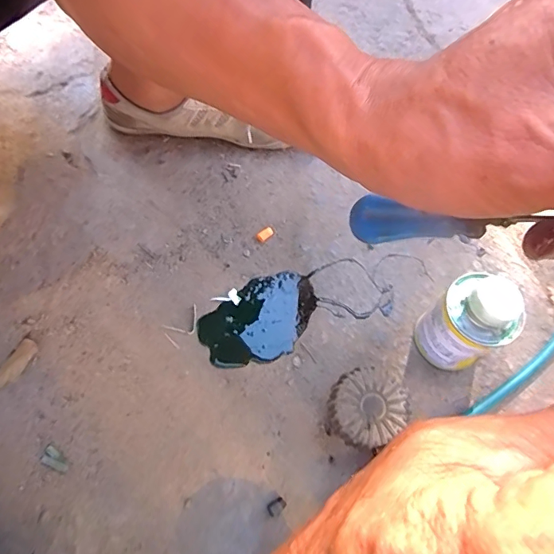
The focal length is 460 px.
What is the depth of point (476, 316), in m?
0.387
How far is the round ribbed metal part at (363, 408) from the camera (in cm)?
42.0
